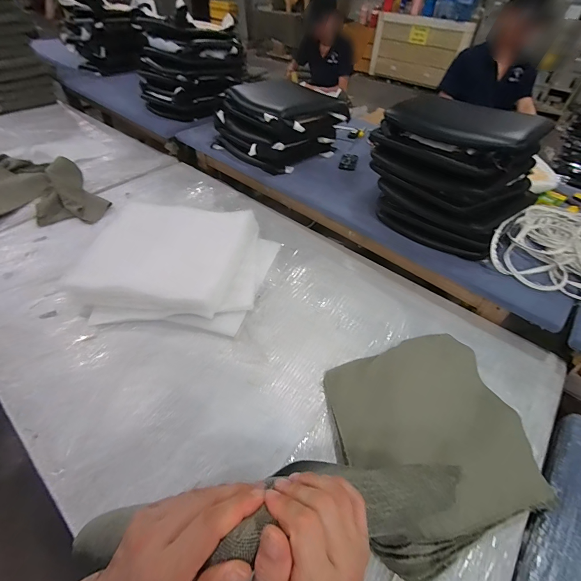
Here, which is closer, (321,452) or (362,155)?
(321,452)

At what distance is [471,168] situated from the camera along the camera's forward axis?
2.958 ft

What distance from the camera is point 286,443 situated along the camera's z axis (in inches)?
31.21

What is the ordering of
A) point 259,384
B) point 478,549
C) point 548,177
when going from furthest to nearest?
point 548,177 → point 259,384 → point 478,549

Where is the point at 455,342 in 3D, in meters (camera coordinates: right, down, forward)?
(0.520, 0.163, 0.974)

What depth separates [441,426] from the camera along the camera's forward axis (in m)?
0.76

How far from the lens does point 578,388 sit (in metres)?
0.96

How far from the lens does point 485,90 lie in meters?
1.72

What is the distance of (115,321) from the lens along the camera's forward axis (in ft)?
3.36

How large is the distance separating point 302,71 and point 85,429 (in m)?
2.67

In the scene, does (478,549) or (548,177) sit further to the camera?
(548,177)

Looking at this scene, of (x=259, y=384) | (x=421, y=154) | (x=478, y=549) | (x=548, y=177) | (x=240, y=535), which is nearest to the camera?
(x=240, y=535)

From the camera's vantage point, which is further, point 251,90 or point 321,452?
point 251,90

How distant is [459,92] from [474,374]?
66.03 inches

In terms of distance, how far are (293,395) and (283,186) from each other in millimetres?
980

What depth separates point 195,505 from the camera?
252 mm

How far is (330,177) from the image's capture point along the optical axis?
58.64 inches

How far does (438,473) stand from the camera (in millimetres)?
459

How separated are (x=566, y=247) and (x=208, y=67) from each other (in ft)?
6.27

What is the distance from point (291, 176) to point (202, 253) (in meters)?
0.62

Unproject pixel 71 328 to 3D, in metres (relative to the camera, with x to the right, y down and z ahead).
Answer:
(-0.721, 0.125, 1.020)

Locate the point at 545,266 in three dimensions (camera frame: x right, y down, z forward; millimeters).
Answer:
(856, -79, 1039)

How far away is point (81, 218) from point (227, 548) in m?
1.59
